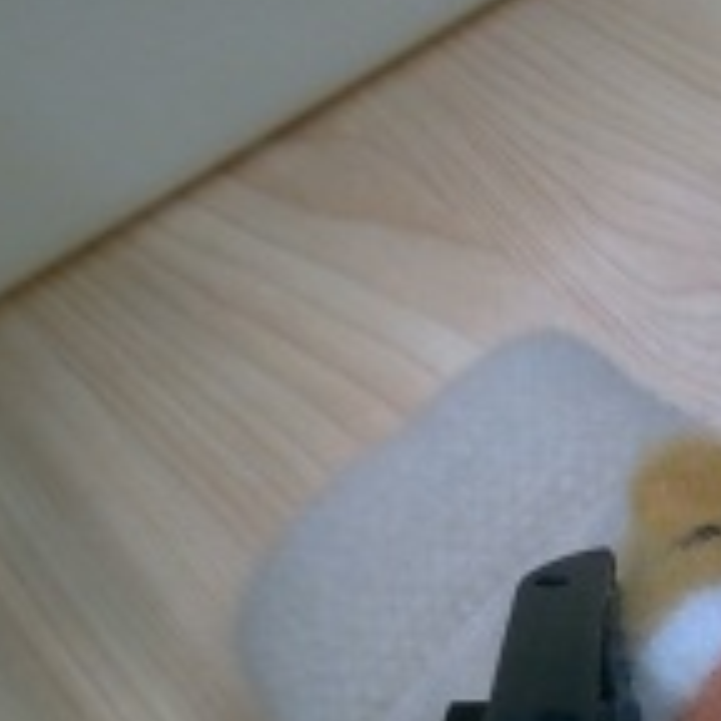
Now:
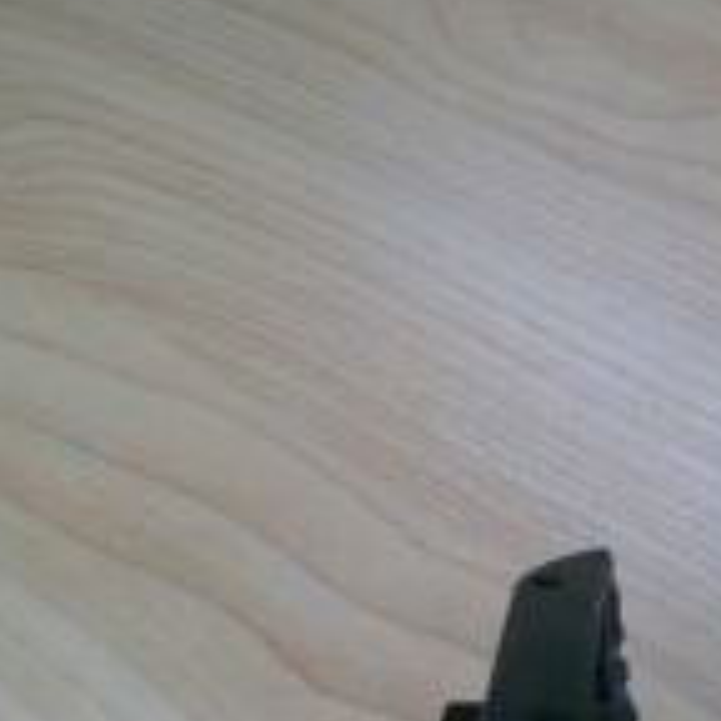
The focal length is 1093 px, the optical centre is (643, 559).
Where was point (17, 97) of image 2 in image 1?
[692, 261]
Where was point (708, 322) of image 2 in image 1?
out of view
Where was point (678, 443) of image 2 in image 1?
out of view
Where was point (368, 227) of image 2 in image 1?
out of view
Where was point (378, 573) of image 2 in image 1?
out of view
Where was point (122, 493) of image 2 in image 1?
out of view
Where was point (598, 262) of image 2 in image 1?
out of view
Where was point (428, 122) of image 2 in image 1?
out of view
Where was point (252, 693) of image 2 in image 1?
out of view
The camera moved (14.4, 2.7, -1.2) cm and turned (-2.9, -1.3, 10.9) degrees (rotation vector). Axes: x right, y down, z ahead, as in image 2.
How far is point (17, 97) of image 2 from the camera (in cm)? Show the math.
Match in image 1: (692, 261)
Lens distortion: too large to triangulate
Depth ~ 24.4 cm
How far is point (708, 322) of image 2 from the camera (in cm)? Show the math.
Match in image 1: out of view, so can't triangulate
Depth ~ 18.7 cm
